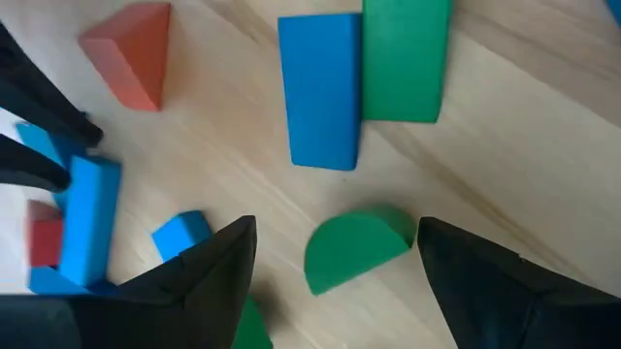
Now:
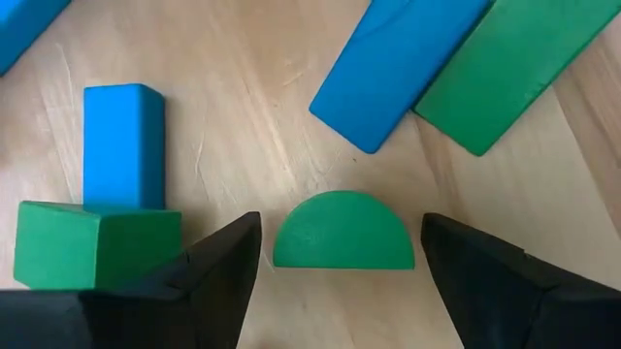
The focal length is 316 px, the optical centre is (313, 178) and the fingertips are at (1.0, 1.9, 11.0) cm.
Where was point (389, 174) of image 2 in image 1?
[376, 177]
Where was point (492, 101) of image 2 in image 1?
[413, 78]
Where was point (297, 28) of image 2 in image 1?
[250, 109]
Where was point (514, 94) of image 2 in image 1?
[425, 63]
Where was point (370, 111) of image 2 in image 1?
[331, 139]
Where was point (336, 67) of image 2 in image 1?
[289, 118]
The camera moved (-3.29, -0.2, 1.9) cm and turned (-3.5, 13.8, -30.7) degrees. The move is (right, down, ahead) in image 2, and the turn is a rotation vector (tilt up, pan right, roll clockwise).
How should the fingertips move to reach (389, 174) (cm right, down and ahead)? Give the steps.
Same point in image 1: (376, 177)
Lens distortion: small
With the camera's turn undone = (376, 177) rotated by (3.5, -13.8, 30.7) degrees = (299, 171)
Shift in x = 299 - 389 = -90 px
Pixels from centre = 299 - 313 = -14 px
Depth = (focal length · move right - pixels from centre · move ahead) / shift = (316 · (-3.29) - (-14) · 1.9) / (-90) = (-1039.64 - (-26.6)) / (-90) = -1013.04 / (-90) = 11.3 cm
Right of the camera = (x - centre x) · depth / focal length = (389 - 313) · 11.3 / 316 = 2.7 cm
Down from the camera = (y - centre y) · depth / focal length = (174 - 178) · 11.3 / 316 = -0.1 cm
From the fingertips = (right, down, depth) - fingertips = (2.7, -0.1, 11.3) - (1.0, 1.9, 11.0) = (1.7, -2.0, 0.3) cm
Between the fingers? no
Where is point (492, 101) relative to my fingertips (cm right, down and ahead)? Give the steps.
Same point in image 1: (413, 78)
Lens distortion: small
With the camera's turn undone = (413, 78) rotated by (3.5, -13.8, 30.7) degrees = (378, 107)
Shift in x = 378 - 492 = -114 px
Pixels from centre = 378 - 313 = 65 px
Depth = (focal length · move right - pixels from centre · move ahead) / shift = (316 · (-3.29) - 65 · 1.9) / (-114) = (-1039.64 - 123.5) / (-114) = -1163.14 / (-114) = 10.2 cm
Right of the camera = (x - centre x) · depth / focal length = (492 - 313) · 10.2 / 316 = 5.8 cm
Down from the camera = (y - centre y) · depth / focal length = (101 - 178) · 10.2 / 316 = -2.5 cm
From the fingertips = (right, down, depth) - fingertips = (5.8, -2.5, 10.2) - (1.0, 1.9, 11.0) = (4.8, -4.4, -0.8) cm
Between the fingers? no
